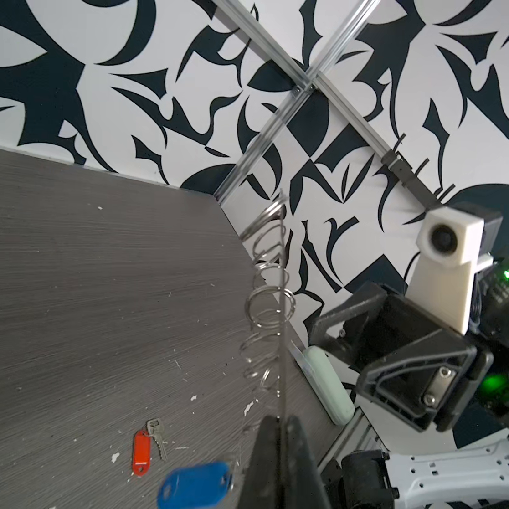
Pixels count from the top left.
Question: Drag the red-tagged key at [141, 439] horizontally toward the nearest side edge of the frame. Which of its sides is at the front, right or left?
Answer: left

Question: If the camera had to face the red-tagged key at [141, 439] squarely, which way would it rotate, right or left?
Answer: left

